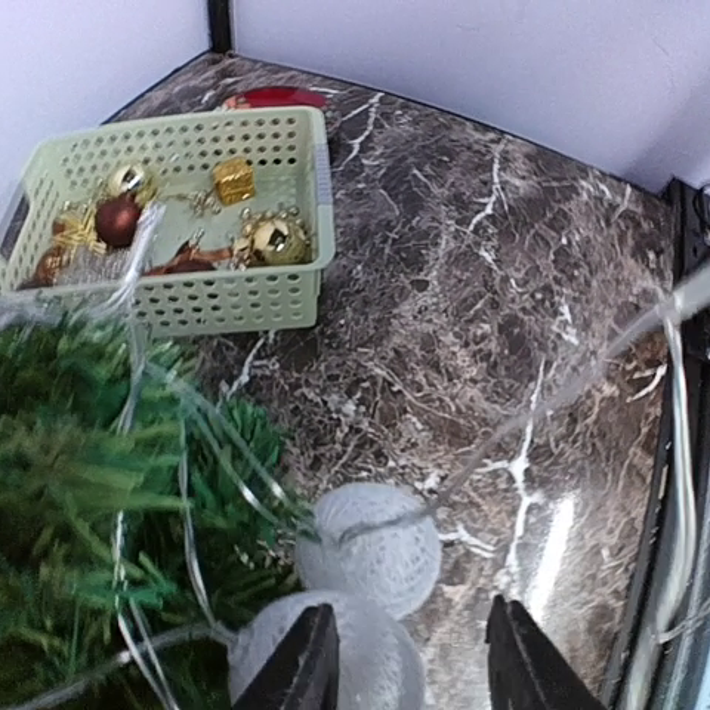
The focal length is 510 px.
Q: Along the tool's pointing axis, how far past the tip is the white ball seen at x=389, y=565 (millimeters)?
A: Around 45 mm
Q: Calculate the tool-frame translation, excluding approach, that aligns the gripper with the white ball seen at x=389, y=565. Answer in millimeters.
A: 6 mm to the left and 31 mm down
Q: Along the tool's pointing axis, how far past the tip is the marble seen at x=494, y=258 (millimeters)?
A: Around 406 mm
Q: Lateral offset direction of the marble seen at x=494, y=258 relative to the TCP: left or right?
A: Right
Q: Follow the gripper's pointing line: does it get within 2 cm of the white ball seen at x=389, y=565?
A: No
